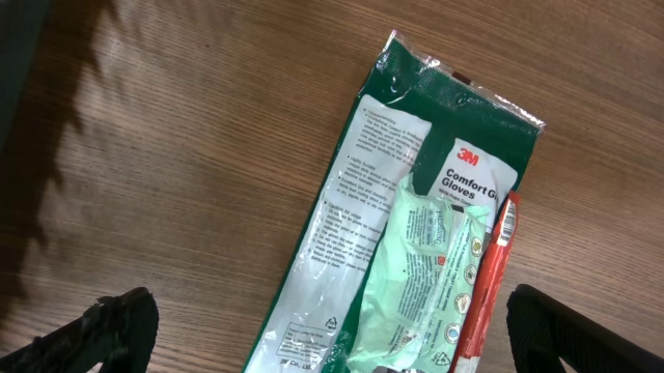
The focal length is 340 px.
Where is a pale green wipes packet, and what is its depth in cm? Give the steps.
Position in the image: (418, 290)
Edges: (370, 270), (470, 299)
Apparent size = √((470 − 370)² + (299 − 270)²) = 104 px
Physical size ≈ 6.4 cm
Distance from the camera = focal length × physical size / apparent size = 340 × 6.4 / 104 = 20.9 cm
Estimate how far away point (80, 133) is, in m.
0.208
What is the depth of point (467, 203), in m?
0.235
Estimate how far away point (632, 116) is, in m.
0.278
